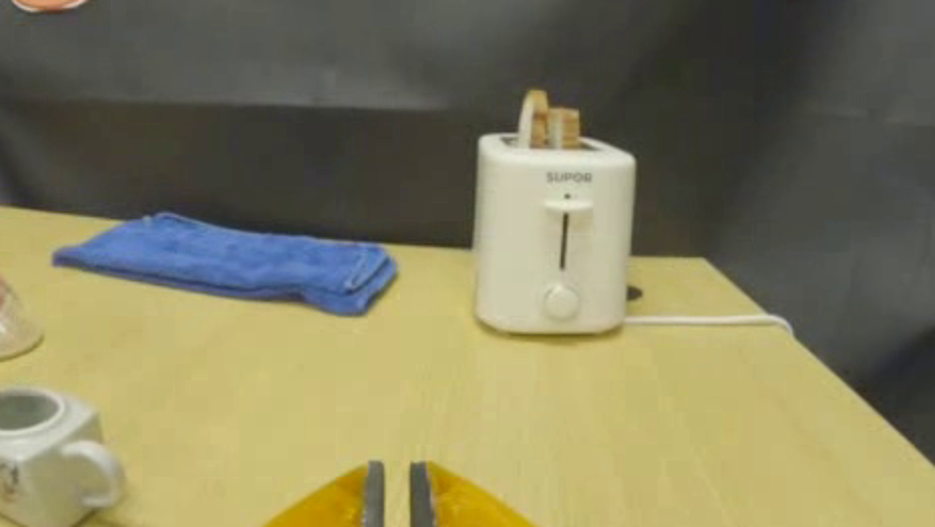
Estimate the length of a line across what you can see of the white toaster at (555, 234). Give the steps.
Physical span ≈ 12.4 cm
Opposite edges: (473, 231), (630, 238)
Span in the image = sqrt((630 - 473)^2 + (238 - 231)^2) = 157 px
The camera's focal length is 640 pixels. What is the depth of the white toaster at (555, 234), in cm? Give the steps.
Depth = focal length * physical span / span in the image = 640 * 12.4 / 157 = 50.5 cm
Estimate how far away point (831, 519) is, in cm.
21.8
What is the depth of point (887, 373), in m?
0.547
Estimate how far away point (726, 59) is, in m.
0.596
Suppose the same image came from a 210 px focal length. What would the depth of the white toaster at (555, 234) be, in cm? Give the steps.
Depth = focal length * physical span / span in the image = 210 * 12.4 / 157 = 16.6 cm
